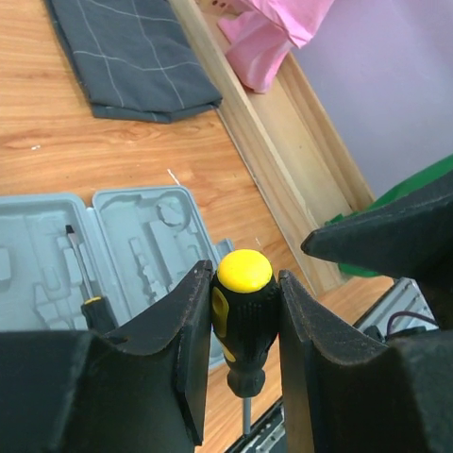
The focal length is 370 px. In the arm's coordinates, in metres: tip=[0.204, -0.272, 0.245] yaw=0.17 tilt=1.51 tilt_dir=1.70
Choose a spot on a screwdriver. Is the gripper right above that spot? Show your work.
Screwdriver: at (245, 293)
Going straight down, the gripper lands at: (75, 379)
Offset right in the picture ≈ -0.016 m, after correcting for the viewing angle (in raw pixels, the point is right of the landing spot)
Offset up in the picture ≈ -0.022 m, after correcting for the viewing angle (in raw pixels, the point is above the landing spot)
Picture right, in the arm's axes = (cos(yaw), sin(yaw)) = (cos(0.17), sin(0.17)) = (0.986, 0.169)
Picture up, in the arm's axes = (-sin(yaw), cos(yaw)) = (-0.169, 0.986)
Move = offset right · picture right + offset up · picture up = -0.016 · (0.986, 0.169) + (-0.022) · (-0.169, 0.986) = (-0.012, -0.024) m
Target = tip + move = (0.204, -0.272) + (-0.012, -0.024) = (0.192, -0.296) m
Distance to move = √((-0.012)² + (-0.024)²) = 0.027 m
Lined up (within 0.02 m)? 0.027 ≥ 0.02, so no
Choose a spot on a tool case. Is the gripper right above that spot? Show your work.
Tool case: at (10, 276)
Going straight down, the gripper lands at: (75, 379)
Offset right in the picture ≈ -0.073 m
Offset up in the picture ≈ 0.066 m
Picture right, in the arm's axes = (cos(yaw), sin(yaw)) = (cos(0.17), sin(0.17)) = (0.986, 0.169)
Picture up, in the arm's axes = (-sin(yaw), cos(yaw)) = (-0.169, 0.986)
Move = offset right · picture right + offset up · picture up = -0.073 · (0.986, 0.169) + 0.066 · (-0.169, 0.986) = (-0.083, 0.053) m
Target = tip + move = (0.204, -0.272) + (-0.083, 0.053) = (0.121, -0.219) m
Distance to move = √((-0.083)² + 0.053²) = 0.098 m
Lined up (within 0.02 m)? 0.098 ≥ 0.02, so no
